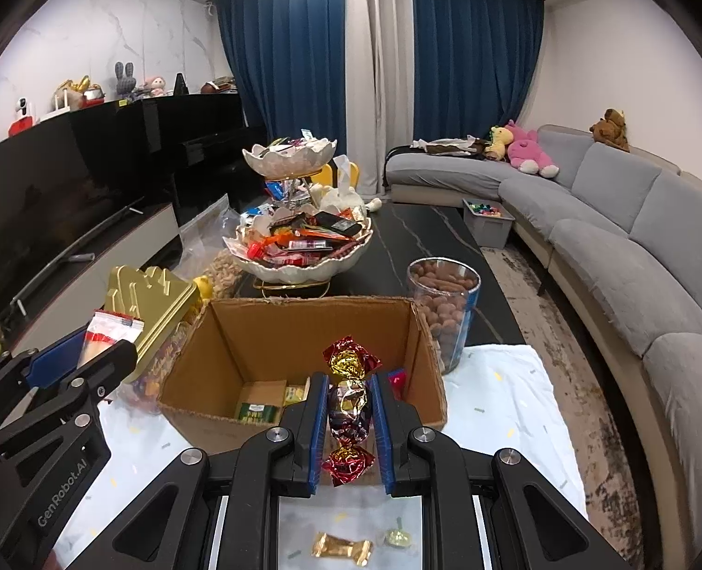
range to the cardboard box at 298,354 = 34 cm
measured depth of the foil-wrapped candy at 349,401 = 10 cm
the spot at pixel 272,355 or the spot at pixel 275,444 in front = The spot at pixel 275,444
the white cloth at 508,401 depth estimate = 33 cm
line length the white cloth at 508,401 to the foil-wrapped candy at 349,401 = 34 cm
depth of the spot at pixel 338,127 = 222 cm
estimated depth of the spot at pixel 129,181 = 129 cm
